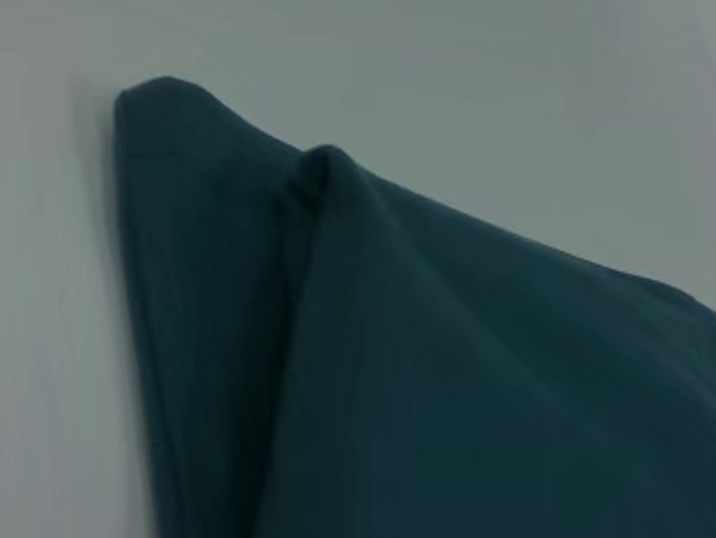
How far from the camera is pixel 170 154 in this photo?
31.4 centimetres

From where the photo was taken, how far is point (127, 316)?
274 millimetres

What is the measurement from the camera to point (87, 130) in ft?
1.023

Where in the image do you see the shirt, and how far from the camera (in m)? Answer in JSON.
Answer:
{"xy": [492, 485], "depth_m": 0.297}

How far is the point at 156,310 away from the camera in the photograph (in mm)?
272

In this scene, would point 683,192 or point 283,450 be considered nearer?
point 283,450

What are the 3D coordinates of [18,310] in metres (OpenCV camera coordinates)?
(-0.065, 0.008, 0.257)

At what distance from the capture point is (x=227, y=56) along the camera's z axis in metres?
0.375

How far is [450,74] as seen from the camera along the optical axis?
455mm

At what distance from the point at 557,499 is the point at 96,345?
0.367 feet

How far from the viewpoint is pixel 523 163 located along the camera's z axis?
0.439 meters

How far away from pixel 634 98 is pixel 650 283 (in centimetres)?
13.8

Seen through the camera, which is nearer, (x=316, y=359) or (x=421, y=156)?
(x=316, y=359)

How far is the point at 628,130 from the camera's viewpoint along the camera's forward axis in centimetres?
51.3

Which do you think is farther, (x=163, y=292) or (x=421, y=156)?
(x=421, y=156)

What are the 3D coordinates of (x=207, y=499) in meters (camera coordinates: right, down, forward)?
(-0.027, 0.042, 0.247)

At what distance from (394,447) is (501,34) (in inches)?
10.22

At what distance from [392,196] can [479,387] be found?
7.1 cm
